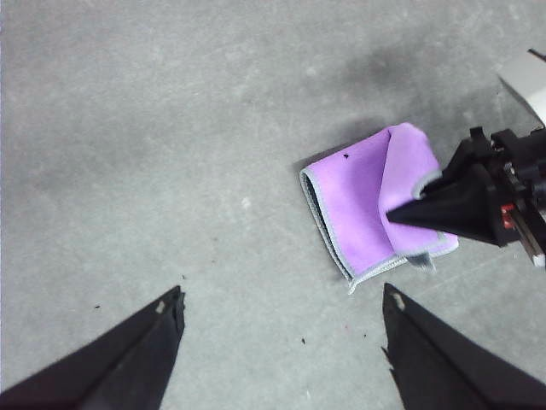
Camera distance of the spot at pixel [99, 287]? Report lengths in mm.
approximately 331 mm
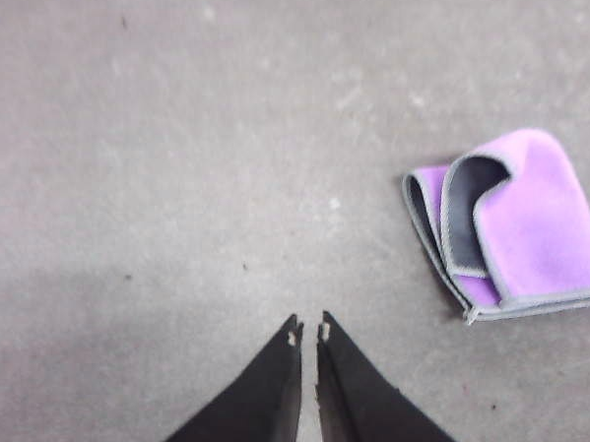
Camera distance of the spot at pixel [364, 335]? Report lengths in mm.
approximately 290 mm
